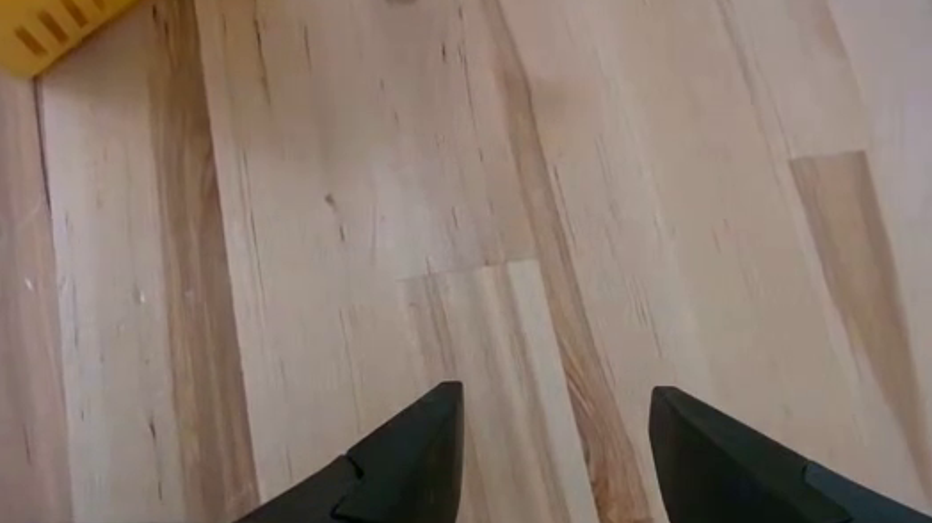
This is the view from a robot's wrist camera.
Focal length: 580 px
> Left or right: where is the yellow basket seen at (16, 27) relative to the jaws?
Left.
> Estimate the distance between the camera and the yellow basket seen at (16, 27). I need it in cm.
Approximately 14.4 cm.
